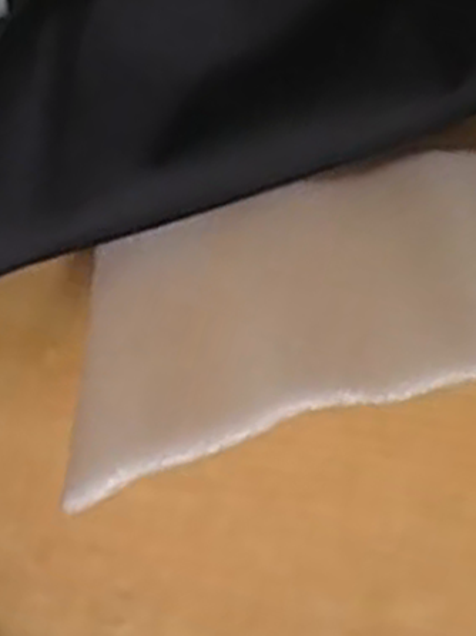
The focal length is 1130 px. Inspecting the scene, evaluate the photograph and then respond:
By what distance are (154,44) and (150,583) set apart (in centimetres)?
21.5

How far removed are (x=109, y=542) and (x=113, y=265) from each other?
118mm

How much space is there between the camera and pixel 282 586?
1.375ft

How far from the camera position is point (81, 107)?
45.4cm

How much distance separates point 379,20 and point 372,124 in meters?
0.04

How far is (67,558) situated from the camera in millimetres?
420

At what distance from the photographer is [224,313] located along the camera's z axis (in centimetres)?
43.7

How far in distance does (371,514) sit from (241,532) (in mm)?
51

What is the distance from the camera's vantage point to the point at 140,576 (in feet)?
1.37

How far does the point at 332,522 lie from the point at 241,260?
11.0 cm

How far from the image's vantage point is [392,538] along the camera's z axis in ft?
1.42

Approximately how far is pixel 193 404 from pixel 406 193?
0.446 ft

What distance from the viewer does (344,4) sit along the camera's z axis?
495mm

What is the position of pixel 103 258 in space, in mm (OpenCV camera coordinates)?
(-57, -25, 480)

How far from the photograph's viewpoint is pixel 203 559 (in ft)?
1.39

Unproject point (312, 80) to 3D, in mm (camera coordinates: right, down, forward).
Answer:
(31, -98, 488)

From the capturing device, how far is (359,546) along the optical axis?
16.92 inches

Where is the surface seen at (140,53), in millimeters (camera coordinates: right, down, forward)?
(-40, -105, 464)
